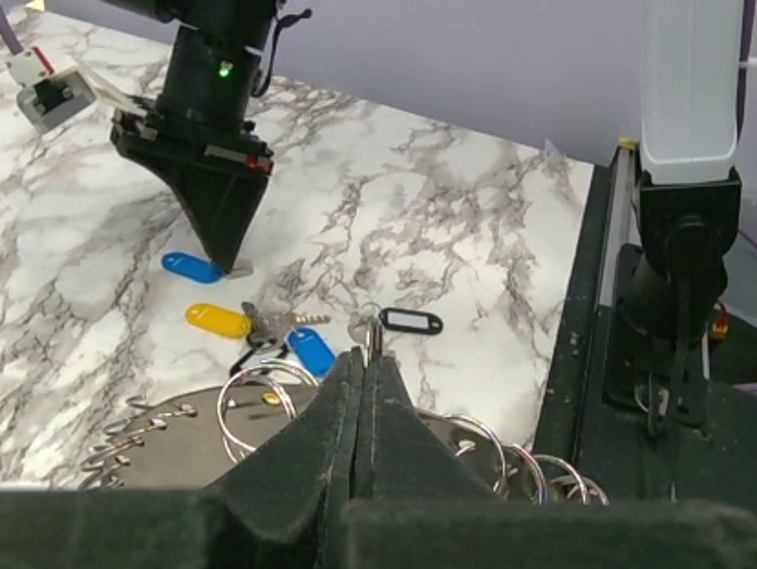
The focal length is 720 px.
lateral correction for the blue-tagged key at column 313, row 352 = left
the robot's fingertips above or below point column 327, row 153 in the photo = below
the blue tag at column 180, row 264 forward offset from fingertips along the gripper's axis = 0.276 m
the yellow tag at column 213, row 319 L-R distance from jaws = left: 0.123 m
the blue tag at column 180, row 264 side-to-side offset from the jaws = left: 0.158 m
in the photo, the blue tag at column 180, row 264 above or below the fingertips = above
